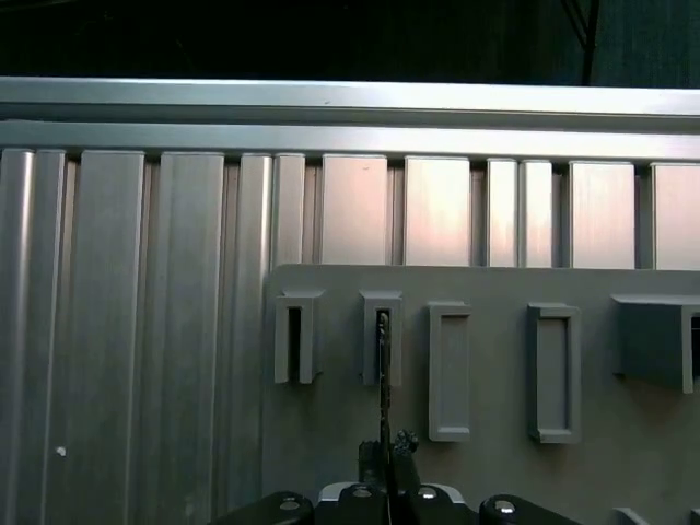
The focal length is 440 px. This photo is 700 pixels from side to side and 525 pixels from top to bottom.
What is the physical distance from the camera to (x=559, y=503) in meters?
0.20

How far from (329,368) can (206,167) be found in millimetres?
111

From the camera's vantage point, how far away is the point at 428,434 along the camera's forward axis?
7.67 inches

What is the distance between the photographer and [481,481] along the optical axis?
0.20 m

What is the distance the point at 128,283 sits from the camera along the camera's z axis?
0.670 ft

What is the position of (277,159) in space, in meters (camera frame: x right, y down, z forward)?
(-0.034, -0.052, 0.207)

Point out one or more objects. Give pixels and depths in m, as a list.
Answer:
- ram (383, 383): 0.174 m
- slotted grey holder (395, 356): 0.181 m

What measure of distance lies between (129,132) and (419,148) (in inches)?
5.46

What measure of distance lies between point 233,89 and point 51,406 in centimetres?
17.3

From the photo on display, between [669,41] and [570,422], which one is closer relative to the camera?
[570,422]

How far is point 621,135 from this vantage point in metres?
0.20

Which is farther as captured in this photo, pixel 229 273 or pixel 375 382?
pixel 229 273

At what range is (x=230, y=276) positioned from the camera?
0.672 feet

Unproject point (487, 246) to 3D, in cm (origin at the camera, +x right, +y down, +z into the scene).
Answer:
(6.5, -1.0, 20.4)

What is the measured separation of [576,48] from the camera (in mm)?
1002

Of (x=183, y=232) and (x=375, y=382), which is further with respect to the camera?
(x=183, y=232)

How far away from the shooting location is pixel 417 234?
0.668 ft

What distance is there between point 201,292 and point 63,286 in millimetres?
66
